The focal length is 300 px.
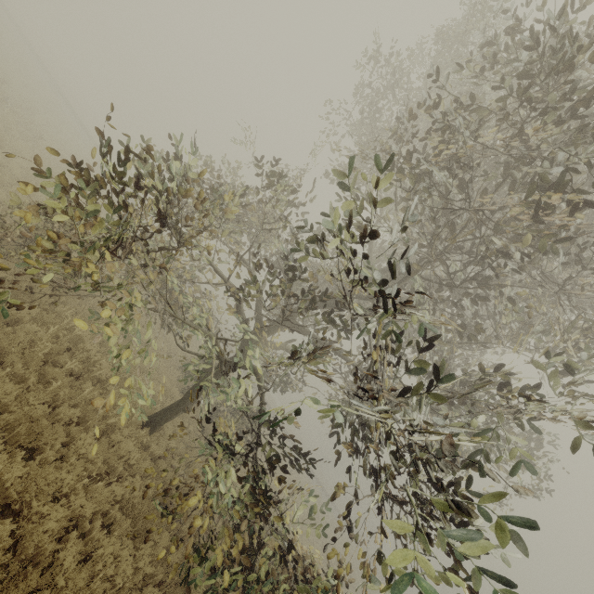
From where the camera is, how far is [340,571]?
3.36m

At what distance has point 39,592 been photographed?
446cm

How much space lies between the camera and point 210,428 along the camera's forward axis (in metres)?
14.1

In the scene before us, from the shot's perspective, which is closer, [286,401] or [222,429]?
[222,429]

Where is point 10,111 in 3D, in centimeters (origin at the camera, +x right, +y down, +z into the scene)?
(-1372, -887, 1423)

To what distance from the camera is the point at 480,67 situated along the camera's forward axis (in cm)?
509

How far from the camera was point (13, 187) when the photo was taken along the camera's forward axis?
1005 centimetres

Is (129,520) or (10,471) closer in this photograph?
(10,471)

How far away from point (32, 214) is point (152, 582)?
25.7 ft

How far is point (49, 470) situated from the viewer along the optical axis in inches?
201

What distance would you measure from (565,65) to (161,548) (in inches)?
425

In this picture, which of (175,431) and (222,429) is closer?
(222,429)

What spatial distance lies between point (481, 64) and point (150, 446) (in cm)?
1217

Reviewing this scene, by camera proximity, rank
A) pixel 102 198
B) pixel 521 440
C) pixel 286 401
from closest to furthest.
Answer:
pixel 521 440 < pixel 102 198 < pixel 286 401

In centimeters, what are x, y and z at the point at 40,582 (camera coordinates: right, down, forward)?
(-376, 418, 435)

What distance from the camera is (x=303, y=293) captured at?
630cm

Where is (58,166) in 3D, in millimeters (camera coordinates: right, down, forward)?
(-13805, -7533, 17156)

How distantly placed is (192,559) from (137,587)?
5.78ft

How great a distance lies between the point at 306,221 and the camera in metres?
4.37

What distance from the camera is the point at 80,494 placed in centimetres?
589

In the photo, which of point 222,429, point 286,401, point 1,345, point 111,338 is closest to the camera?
point 111,338

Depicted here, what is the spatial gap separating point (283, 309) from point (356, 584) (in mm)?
28497

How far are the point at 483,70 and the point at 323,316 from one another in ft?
16.2
